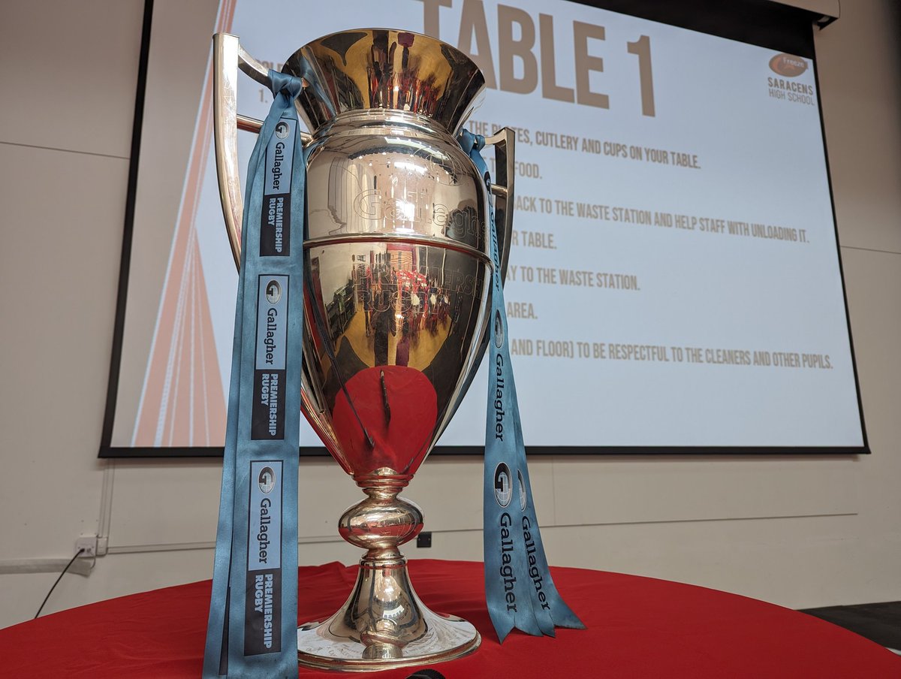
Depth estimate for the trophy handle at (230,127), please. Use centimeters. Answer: 84.1cm
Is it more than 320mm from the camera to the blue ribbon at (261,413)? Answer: yes
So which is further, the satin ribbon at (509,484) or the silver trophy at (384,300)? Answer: the satin ribbon
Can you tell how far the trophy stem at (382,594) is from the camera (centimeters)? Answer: 77.8cm
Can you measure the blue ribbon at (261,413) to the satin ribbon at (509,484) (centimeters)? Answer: 31.9cm
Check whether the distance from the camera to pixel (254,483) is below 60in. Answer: yes
